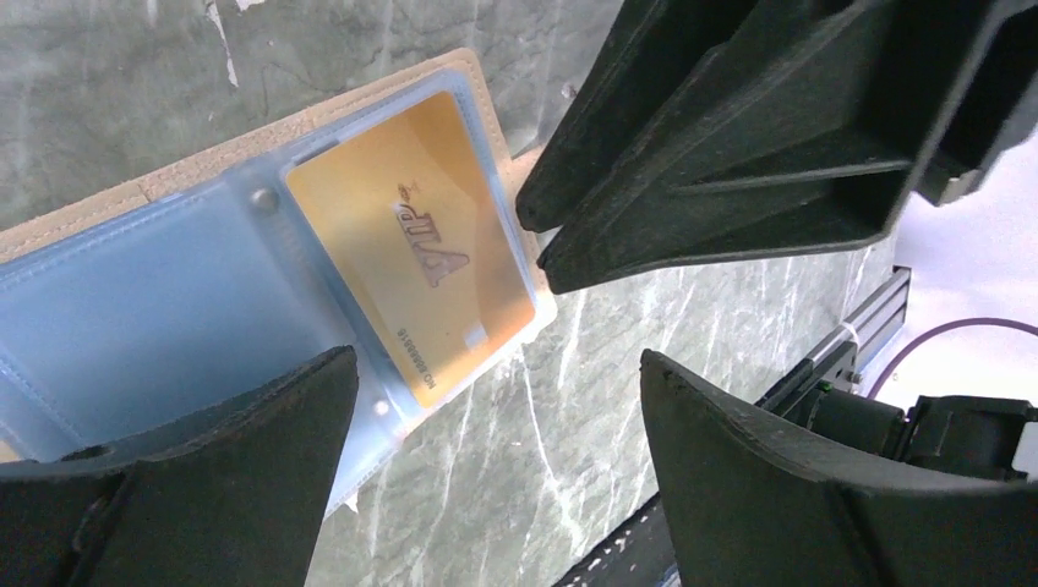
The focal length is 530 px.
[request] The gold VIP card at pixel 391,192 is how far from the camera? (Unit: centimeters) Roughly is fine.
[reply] 15
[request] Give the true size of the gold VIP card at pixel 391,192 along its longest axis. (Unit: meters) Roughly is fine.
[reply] 0.08
